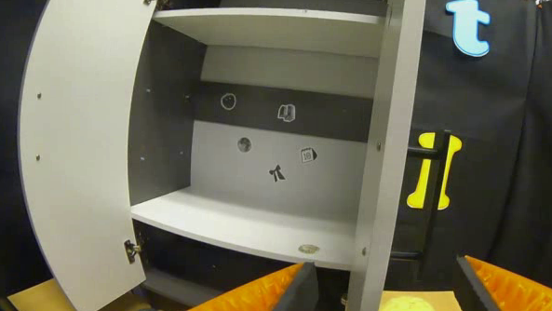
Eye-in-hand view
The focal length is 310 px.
What depth does the camera see the spot at column 241, row 16 at, in centimeters? Reply in plain English.

Relative to the camera, the spot at column 241, row 16 sits at a depth of 47.5 centimeters.

So how far away from us is the spot at column 273, row 251 in this picture, in centimeters? Reply in plain English.

The spot at column 273, row 251 sits 53.5 centimeters from the camera.

The spot at column 224, row 255 closer than the spot at column 188, row 25? Write 1 for yes and 0 for no.

0

Estimate how far the spot at column 387, row 144 lies from the spot at column 263, row 190 in the physical scene. (Unit: centimeters) Reply in plain English.

The actual distance between the spot at column 263, row 190 and the spot at column 387, row 144 is close to 66.6 centimeters.

